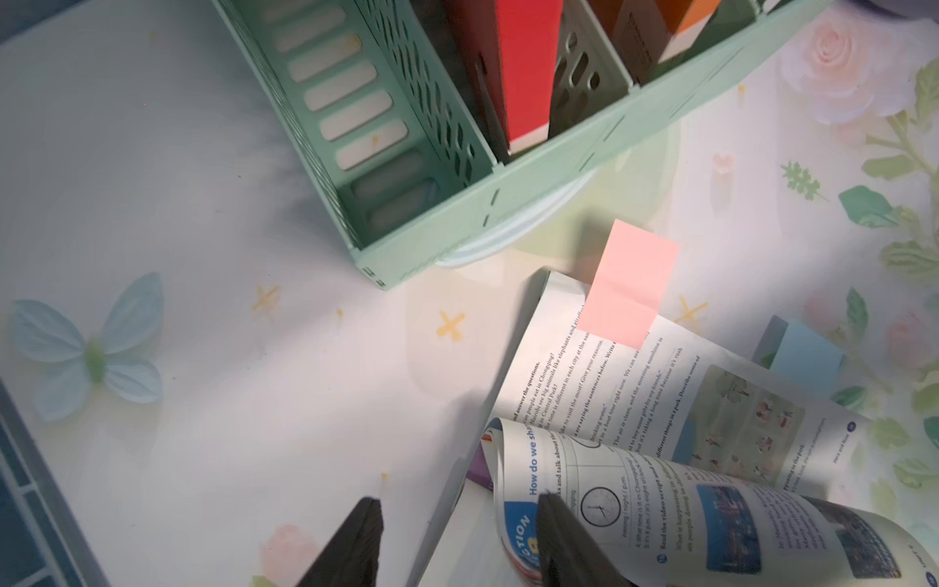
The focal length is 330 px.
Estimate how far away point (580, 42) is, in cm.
18.1
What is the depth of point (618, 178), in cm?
25.8
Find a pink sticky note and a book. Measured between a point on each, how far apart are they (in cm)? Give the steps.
Pink sticky note: pixel (637, 261), depth ~ 25.4 cm
Book: pixel (601, 410), depth ~ 24.8 cm
Difference across the image ~ 11.0 cm
Depth difference = 25.4 - 24.8 = 0.6 cm
Distance = sqrt(difference across the image**2 + depth difference**2) = sqrt(11.0**2 + 0.6**2) = 11.0 cm
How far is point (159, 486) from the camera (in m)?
0.233
